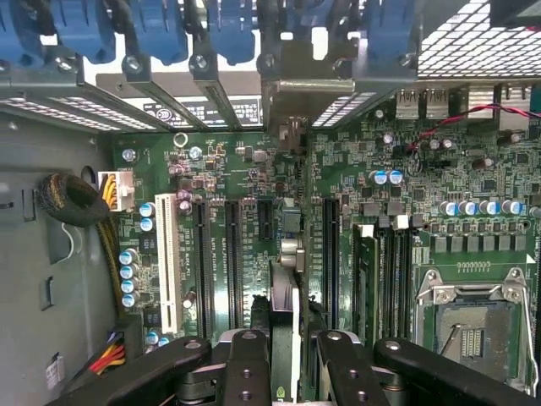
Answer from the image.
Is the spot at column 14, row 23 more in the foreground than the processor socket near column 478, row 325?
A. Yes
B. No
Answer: A.
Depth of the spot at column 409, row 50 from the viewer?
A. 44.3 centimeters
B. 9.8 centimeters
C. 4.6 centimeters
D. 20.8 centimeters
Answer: B.
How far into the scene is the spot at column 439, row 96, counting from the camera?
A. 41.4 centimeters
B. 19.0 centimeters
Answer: B.
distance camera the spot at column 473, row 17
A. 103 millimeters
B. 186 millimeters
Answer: A.
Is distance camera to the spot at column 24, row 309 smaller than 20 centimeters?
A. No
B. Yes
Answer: B.
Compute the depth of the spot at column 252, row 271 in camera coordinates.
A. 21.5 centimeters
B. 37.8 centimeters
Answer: A.
